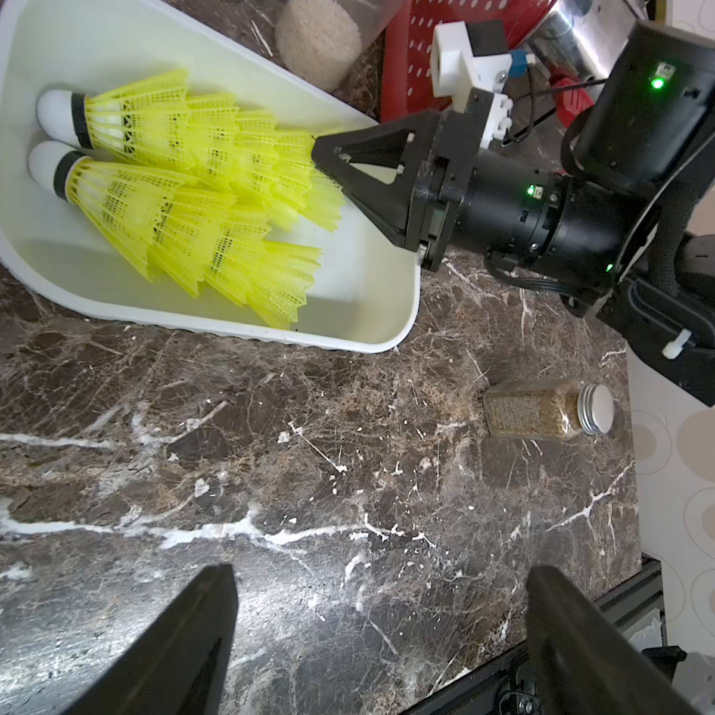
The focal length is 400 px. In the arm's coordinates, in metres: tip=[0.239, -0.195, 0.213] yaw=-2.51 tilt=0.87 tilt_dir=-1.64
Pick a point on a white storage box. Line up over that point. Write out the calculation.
White storage box: pixel (84, 46)
Going straight down, the gripper lands at: (184, 484)
Offset right in the image ≈ -0.073 m
Offset up in the image ≈ 0.224 m
Image right, in the arm's axes = (cos(yaw), sin(yaw)) = (cos(-2.51), sin(-2.51)) = (-0.807, -0.590)
Image up, in the arm's axes = (-sin(yaw), cos(yaw)) = (0.590, -0.807)
Move = offset right * image right + offset up * image up = -0.073 * (-0.807, -0.590) + 0.224 * (0.590, -0.807) = (0.191, -0.138) m
Target = tip + move = (0.239, -0.195) + (0.191, -0.138) = (0.430, -0.333) m
Distance to move = sqrt(0.191^2 + (-0.138)^2) = 0.236 m
Lined up before the move (within 0.02 m)? 0.236 >= 0.02, so no
